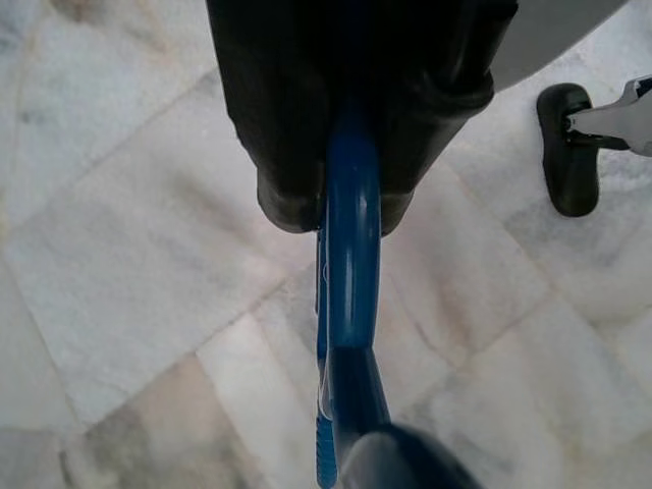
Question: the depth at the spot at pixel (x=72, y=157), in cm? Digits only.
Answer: 70.0

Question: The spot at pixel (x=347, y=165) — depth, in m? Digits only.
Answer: 0.063

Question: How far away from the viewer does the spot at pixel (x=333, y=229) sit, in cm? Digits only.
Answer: 6.5

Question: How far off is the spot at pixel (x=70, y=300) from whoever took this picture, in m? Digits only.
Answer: 0.711

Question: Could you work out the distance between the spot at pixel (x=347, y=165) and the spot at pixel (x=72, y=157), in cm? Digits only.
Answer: 78.6

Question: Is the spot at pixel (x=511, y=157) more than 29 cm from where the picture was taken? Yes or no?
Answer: Yes.

